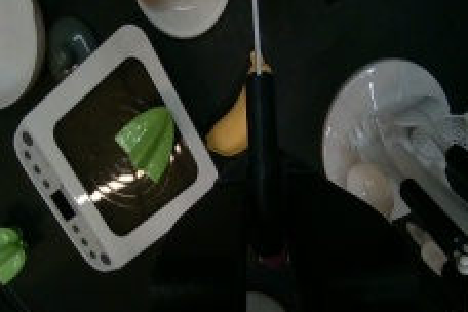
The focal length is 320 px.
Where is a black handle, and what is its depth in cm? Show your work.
Location: (442, 228)
Edges: (401, 183), (459, 249)
Size in the image = sqrt((459 - 401)^2 + (249 - 183)^2) = 88 px
Physical size ≈ 5.5 cm
Distance from the camera = focal length * physical size / size in the image = 320 * 5.5 / 88 = 20.0 cm
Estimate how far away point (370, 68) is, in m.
0.329
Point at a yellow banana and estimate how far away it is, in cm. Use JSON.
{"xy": [228, 136], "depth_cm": 32.5}
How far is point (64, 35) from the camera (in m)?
0.320
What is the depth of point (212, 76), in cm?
33.9
